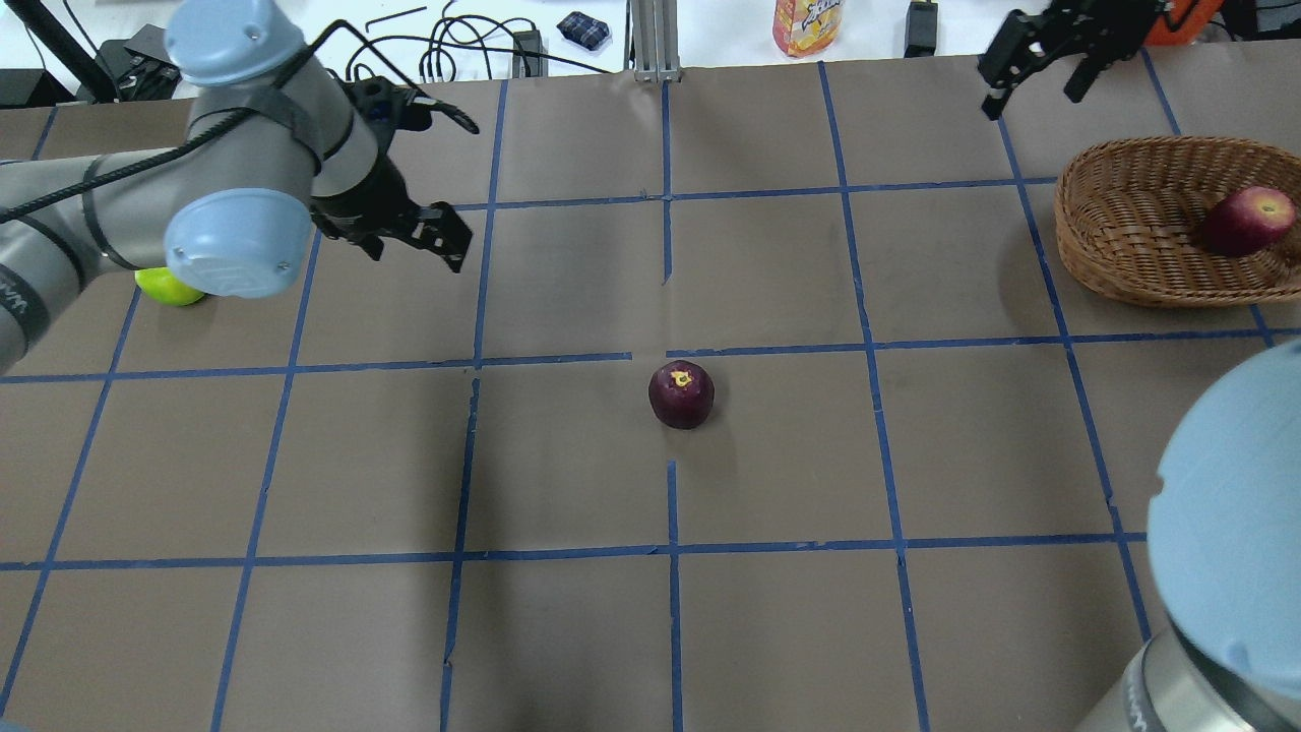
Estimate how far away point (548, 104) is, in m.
1.065
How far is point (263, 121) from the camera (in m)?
0.450
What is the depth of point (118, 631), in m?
0.783
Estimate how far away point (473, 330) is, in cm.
91.1
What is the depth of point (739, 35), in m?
1.211
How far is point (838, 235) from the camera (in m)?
0.943
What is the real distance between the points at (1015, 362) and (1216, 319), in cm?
25.4
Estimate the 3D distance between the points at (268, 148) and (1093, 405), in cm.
86.8
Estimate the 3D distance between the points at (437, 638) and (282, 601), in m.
0.184
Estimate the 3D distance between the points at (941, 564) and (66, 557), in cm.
98.9
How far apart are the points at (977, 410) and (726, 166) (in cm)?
46.3
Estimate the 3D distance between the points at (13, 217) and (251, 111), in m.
0.143
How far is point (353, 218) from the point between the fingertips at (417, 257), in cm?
14.4
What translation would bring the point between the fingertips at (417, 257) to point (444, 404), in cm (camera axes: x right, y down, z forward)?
-0.7, 16.1, 12.3
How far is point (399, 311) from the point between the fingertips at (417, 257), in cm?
21.0
